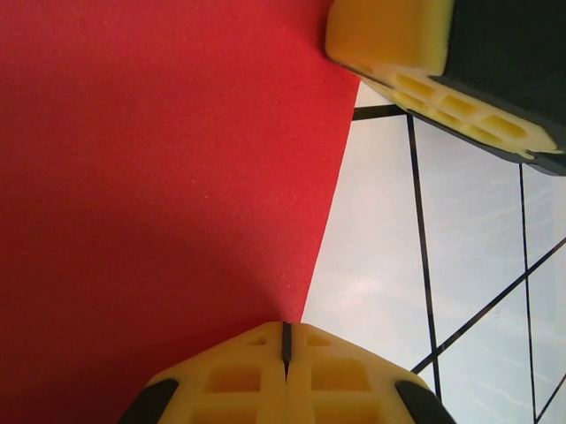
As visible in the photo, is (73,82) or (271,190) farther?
(271,190)

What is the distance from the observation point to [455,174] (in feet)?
0.492

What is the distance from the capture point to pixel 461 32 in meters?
0.069

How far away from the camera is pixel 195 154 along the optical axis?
79mm

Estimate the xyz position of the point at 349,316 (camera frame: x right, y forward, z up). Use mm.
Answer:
(22, 114, -33)

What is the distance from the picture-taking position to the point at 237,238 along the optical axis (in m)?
0.087

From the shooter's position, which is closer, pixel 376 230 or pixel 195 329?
pixel 195 329

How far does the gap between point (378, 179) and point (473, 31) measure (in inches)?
2.24

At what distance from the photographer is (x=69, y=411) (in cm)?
6.8

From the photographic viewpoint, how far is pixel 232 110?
3.31 inches

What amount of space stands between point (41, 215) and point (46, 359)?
1.07 inches

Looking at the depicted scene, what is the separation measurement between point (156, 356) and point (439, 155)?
0.126 meters

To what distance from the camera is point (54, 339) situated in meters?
0.065

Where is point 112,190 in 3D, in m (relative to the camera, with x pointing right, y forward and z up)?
(-0.034, 0.069, 0.005)

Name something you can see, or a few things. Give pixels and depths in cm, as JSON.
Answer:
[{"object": "paper", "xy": [159, 177], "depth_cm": 7.5}]

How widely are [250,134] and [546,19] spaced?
0.063m

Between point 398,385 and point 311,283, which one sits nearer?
point 398,385

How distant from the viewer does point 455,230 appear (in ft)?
0.497
